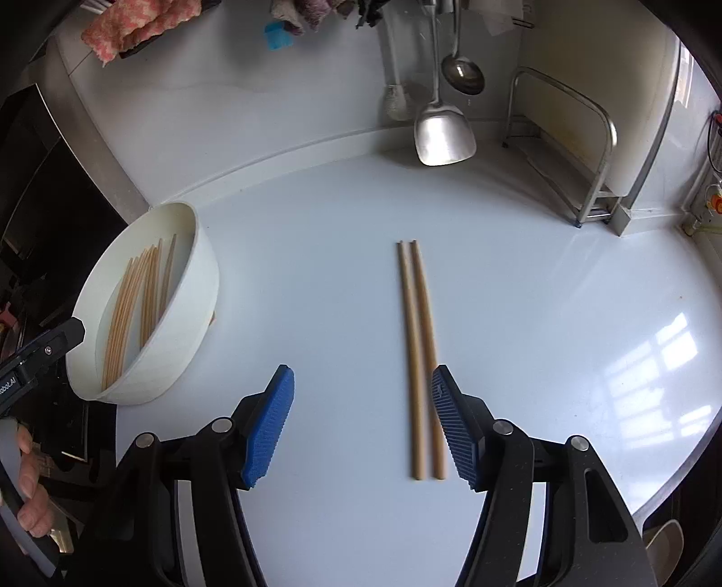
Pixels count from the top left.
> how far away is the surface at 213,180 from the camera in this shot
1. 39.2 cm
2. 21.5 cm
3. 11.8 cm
1. 39.2 cm
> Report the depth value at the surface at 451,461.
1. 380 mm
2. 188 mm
2. 188 mm
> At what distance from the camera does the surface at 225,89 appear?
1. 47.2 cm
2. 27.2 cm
2. 27.2 cm
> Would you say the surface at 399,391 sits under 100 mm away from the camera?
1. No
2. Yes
1. No
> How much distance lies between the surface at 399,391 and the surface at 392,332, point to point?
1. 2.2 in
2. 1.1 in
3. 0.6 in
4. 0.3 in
1. 2.2 in
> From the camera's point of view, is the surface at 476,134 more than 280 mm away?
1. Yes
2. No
1. Yes
